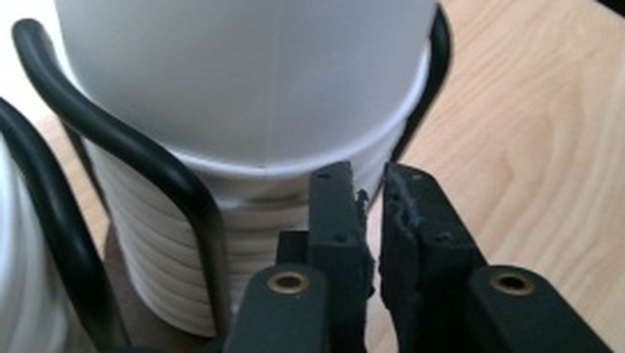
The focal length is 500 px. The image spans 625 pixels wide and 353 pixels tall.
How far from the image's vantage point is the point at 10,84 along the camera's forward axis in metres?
0.26

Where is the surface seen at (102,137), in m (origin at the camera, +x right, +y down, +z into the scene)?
(-0.040, -0.007, 0.095)

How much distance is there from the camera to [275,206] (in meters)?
0.10

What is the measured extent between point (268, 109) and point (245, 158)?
0.01m

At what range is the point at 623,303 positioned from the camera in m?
0.24

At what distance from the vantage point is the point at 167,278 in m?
0.15

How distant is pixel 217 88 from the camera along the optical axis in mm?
88

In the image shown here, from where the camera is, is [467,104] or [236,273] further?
[467,104]

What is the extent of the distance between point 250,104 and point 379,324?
152 mm

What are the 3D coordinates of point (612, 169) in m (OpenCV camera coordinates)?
(0.176, -0.004, 0.292)

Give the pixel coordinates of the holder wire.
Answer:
[118, 139]

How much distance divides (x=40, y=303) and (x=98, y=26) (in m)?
0.05

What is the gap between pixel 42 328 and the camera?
80 mm

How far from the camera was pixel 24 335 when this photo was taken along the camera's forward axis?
0.245 feet

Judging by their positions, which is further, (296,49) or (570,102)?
(570,102)

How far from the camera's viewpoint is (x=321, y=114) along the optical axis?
0.10m

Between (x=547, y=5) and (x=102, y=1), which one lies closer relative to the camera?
(x=102, y=1)

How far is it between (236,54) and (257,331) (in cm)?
4.5
